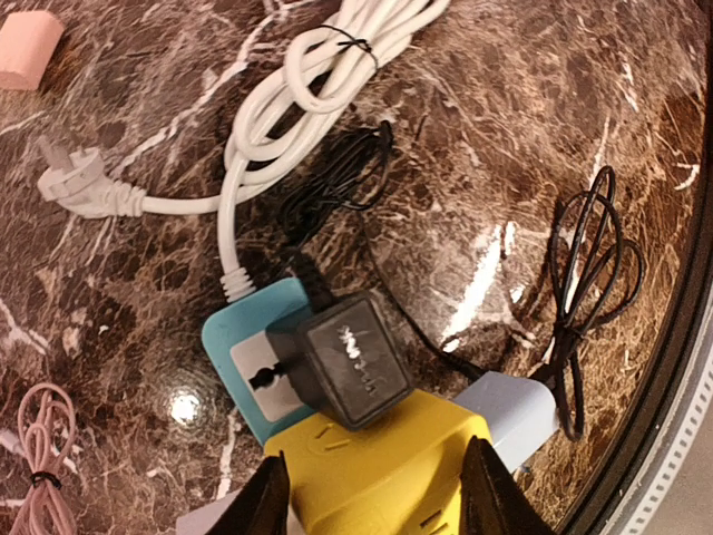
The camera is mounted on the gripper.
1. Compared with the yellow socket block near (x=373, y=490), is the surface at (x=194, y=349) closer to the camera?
no
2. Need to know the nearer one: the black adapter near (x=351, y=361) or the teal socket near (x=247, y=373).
the black adapter
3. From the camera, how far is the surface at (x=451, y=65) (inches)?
approx. 8 in
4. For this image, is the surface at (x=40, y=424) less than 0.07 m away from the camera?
no
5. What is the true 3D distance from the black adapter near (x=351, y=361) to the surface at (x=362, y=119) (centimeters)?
approx. 13 cm
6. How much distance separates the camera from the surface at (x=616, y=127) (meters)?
approx. 0.21 m
